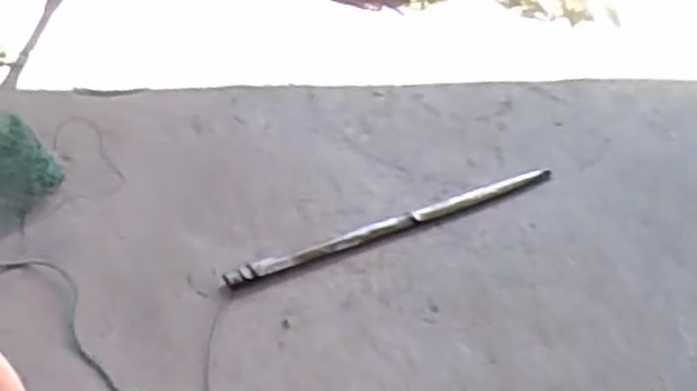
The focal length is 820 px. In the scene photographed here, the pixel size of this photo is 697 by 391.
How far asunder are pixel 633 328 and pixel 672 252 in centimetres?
15.6

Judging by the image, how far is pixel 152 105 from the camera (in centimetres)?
116.8

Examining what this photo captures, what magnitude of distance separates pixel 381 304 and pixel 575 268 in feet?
0.829

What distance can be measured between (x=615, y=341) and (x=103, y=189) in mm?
653

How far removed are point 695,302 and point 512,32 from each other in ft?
2.134

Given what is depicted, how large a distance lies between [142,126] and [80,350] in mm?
379

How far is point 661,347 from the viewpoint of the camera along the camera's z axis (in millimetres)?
921

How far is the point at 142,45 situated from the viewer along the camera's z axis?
5.062 feet

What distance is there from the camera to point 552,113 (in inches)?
49.58

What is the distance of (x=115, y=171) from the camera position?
106.6cm

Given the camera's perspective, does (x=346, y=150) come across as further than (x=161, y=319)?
Yes

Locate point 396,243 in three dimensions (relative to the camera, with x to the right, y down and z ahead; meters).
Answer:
(0.060, 0.061, 1.013)

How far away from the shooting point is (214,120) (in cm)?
115.8

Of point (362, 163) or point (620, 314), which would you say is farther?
point (362, 163)

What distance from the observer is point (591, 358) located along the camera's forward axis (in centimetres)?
89.6

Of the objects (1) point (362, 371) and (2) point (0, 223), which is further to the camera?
(2) point (0, 223)

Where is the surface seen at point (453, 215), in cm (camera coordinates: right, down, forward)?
(13.8, 2.7, 106.3)

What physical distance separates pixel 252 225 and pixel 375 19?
0.573 metres

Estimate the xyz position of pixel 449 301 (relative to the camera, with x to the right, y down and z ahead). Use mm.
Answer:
(118, 124, 947)

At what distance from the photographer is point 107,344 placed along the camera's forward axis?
86.2 cm

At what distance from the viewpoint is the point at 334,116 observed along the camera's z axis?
1.179 metres

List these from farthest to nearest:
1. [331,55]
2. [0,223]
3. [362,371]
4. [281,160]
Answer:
1. [331,55]
2. [281,160]
3. [0,223]
4. [362,371]

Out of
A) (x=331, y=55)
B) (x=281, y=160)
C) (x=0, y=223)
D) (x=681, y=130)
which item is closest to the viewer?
(x=0, y=223)
